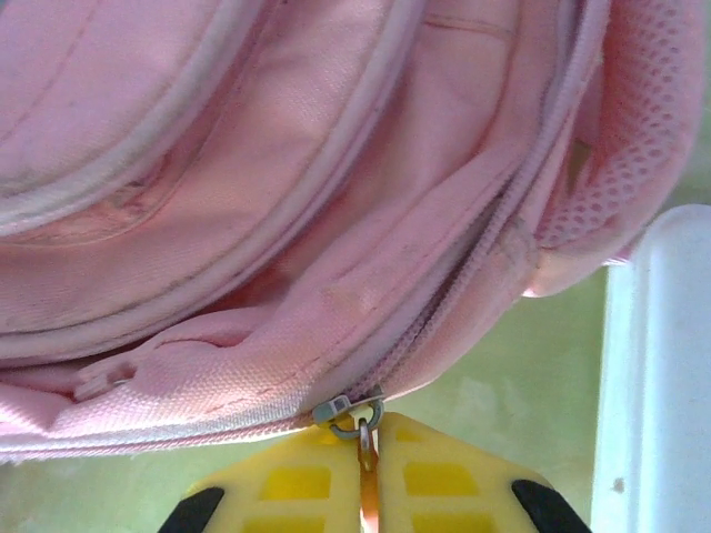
The approach depth from the fingertips to the student bag @ (x=278, y=167) is about 0.04 metres.
For the arm to point straight at the student bag @ (x=278, y=167), its up/down shift in the gripper's own frame is 0.05 metres up.
The arm's lateral step to align the jaws with the student bag @ (x=278, y=167) is 0.02 metres to the left.
